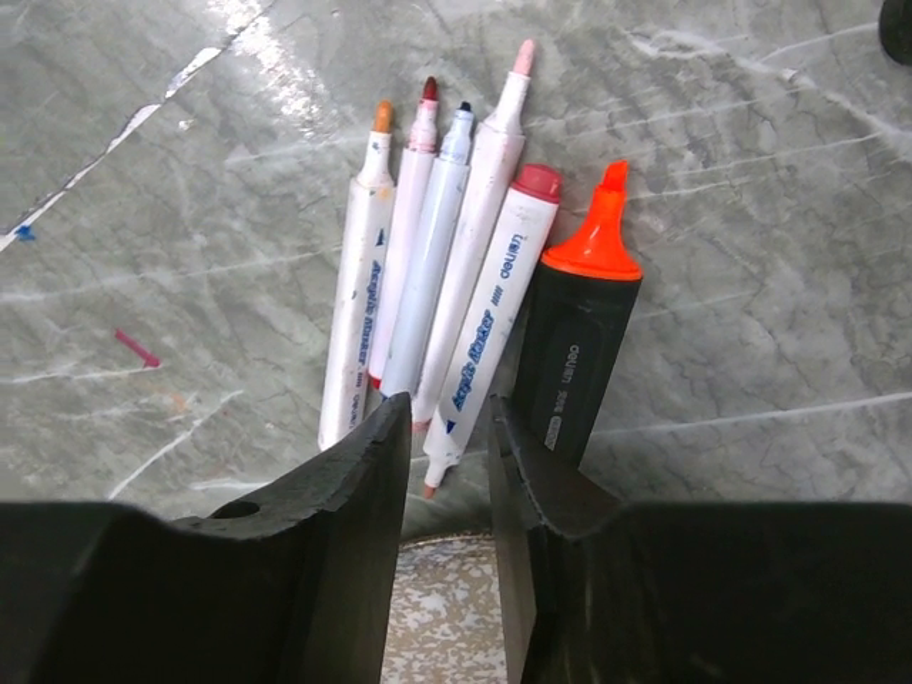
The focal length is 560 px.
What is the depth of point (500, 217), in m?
0.144
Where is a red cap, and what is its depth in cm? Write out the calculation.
Position in the image: (539, 181)
Edge pixels: (520, 174), (559, 188)
Apparent span = √((559 - 520)² + (188 - 174)²) = 41 px
Real span ≈ 1.0 cm
Depth = focal length × real span / apparent span = 560 × 1.0 / 41 = 13.7 cm
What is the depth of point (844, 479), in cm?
18.3
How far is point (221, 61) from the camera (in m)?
0.141
